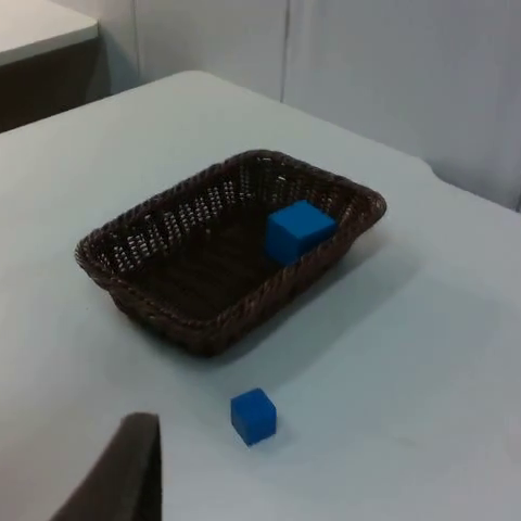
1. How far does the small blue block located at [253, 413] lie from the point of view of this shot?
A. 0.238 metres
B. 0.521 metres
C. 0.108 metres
B
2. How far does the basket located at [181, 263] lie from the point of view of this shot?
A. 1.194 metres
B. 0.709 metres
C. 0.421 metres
B
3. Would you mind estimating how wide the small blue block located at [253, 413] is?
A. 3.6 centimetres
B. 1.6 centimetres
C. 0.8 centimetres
A
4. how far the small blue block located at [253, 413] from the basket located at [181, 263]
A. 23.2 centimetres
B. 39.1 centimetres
A
